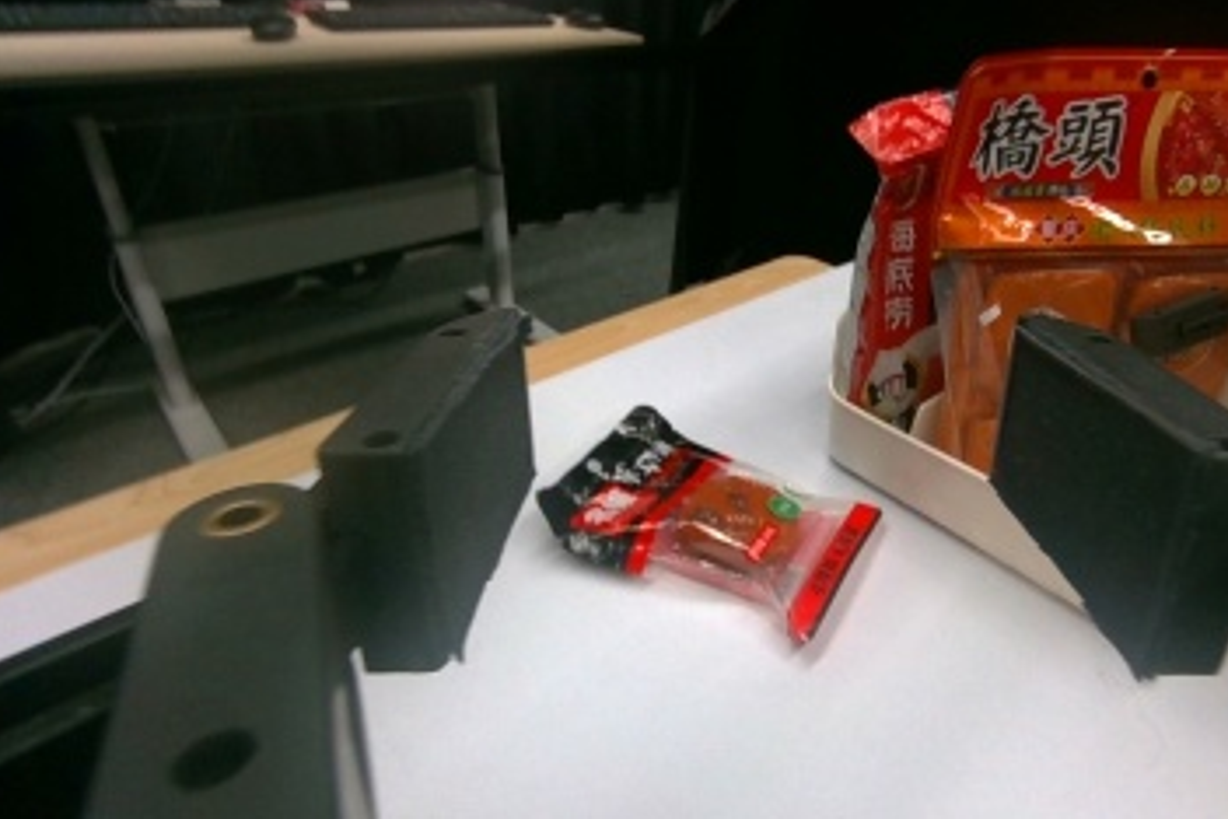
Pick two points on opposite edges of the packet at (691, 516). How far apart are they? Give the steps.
Physical size ≈ 15.4 cm
Edge pixels: (578, 466), (843, 584)
Apparent size = √((843 − 578)² + (584 − 466)²) = 290 px
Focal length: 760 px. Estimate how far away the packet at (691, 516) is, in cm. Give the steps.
Distance from the camera = focal length × physical size / apparent size = 760 × 15.4 / 290 = 40.4 cm
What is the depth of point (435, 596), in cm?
7.7
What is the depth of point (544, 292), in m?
2.17
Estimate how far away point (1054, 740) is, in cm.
30.5
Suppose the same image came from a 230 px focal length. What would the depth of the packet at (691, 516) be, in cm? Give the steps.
Distance from the camera = focal length × physical size / apparent size = 230 × 15.4 / 290 = 12.2 cm
